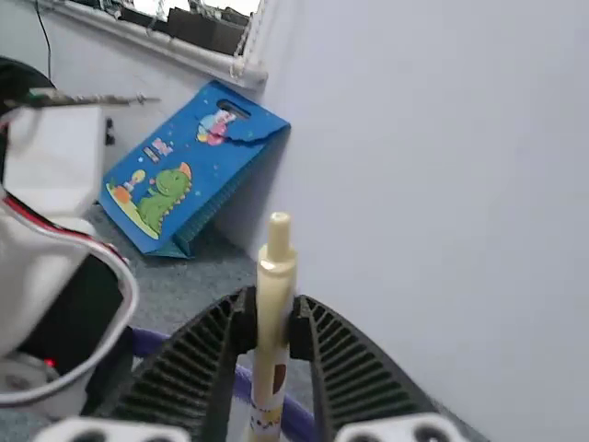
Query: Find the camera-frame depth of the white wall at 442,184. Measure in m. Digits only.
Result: 0.465
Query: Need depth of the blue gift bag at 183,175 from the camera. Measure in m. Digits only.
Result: 0.605
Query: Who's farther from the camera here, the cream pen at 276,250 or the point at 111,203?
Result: point at 111,203
